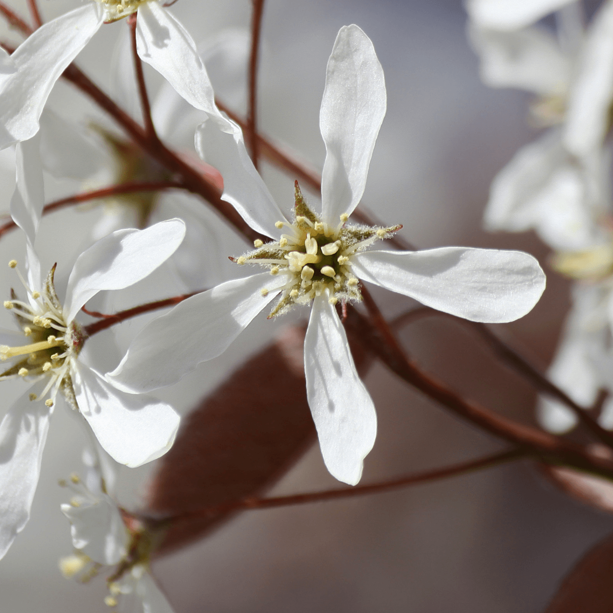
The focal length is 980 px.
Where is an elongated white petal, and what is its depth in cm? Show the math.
Position in the image: (349, 121)
Edge pixels: (336, 224), (360, 29)
Span in pixels = sqrt((360 - 336)^2 + (224 - 29)^2) = 196 px
Physical span: about 1.3 cm
Depth = focal length * physical span / span in pixels = 980 * 1.3 / 196 = 6.5 cm
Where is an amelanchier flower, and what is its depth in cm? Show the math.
Position in the image: (325, 267)
Edge pixels: (144, 390), (383, 80)
Span in pixels = sqrt((383 - 144)^2 + (390 - 80)^2) = 391 px
Physical span: about 2.7 cm
Depth = focal length * physical span / span in pixels = 980 * 2.7 / 391 = 6.8 cm
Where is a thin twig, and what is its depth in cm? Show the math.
Position in the image: (352, 490)
Edge pixels: (155, 524), (526, 453)
Span in pixels = sqrt((526 - 155)^2 + (524 - 453)^2) = 378 px
Physical span: about 3.2 cm
Depth = focal length * physical span / span in pixels = 980 * 3.2 / 378 = 8.3 cm
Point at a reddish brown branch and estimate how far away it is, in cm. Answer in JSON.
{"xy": [130, 312], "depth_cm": 7.0}
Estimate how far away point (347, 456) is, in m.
0.066
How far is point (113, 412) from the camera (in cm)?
6.7
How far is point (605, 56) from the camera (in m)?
0.093
